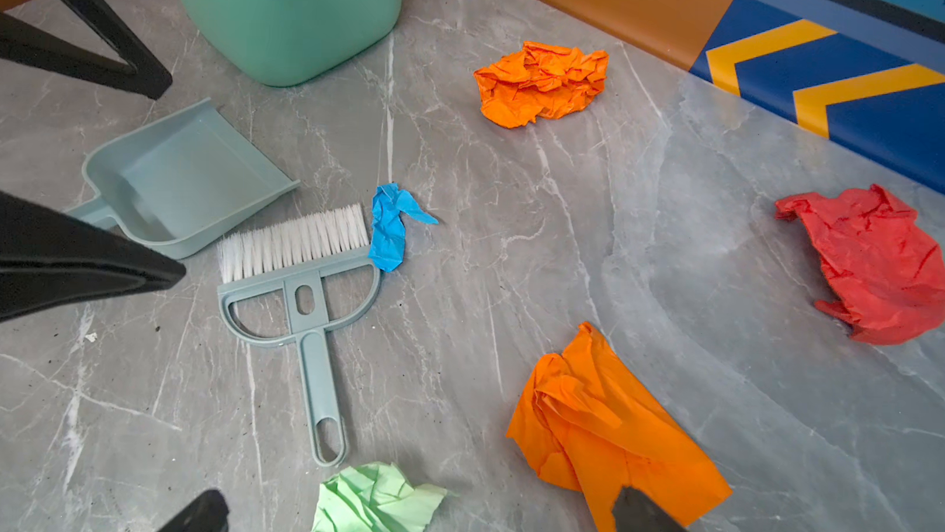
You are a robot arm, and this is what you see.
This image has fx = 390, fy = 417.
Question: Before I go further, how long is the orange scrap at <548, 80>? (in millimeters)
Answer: I'd say 122 millimeters.

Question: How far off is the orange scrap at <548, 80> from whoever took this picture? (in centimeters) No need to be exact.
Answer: Close to 34 centimeters.

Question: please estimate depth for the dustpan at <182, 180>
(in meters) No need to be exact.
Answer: The depth is 0.31 meters.

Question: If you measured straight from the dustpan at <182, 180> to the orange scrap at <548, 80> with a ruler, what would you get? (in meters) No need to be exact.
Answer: Best guess: 0.31 meters.

